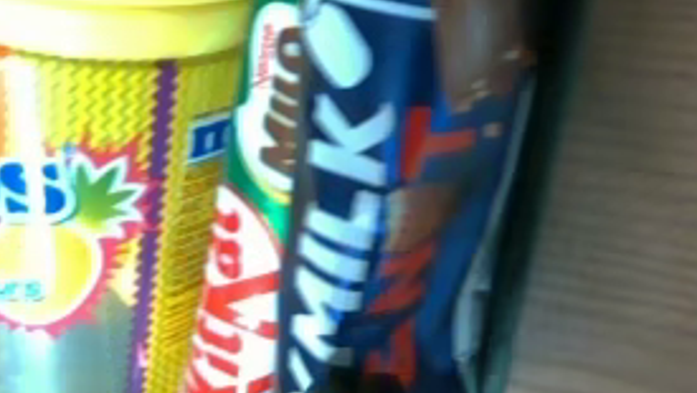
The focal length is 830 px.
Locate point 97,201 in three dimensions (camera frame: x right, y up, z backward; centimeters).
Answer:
(-3.5, -0.1, -11.3)

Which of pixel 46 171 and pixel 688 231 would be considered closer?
pixel 46 171

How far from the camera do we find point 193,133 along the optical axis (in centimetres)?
11.3

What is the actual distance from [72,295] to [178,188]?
0.073 ft

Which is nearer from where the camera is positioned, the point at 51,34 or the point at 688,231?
the point at 51,34

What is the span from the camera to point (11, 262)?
0.117 meters

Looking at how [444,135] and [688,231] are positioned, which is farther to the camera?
[688,231]

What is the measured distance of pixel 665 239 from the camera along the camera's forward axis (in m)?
0.184

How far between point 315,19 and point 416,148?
0.018 metres

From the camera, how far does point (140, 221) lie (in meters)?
0.116

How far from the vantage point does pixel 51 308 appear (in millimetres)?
120

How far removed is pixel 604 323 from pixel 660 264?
2.0 centimetres

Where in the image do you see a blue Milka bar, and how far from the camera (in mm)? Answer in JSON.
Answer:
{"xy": [389, 67], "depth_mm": 86}

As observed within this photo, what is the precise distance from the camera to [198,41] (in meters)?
0.107

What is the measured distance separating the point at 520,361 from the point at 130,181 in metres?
0.124

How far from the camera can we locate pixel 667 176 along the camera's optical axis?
178 mm

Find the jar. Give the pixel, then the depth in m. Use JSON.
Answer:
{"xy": [59, 168], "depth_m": 0.111}

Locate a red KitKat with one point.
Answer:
(236,323)

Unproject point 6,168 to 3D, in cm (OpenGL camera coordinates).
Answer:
(-4.6, 0.4, -11.1)

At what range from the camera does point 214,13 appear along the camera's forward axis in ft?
0.349
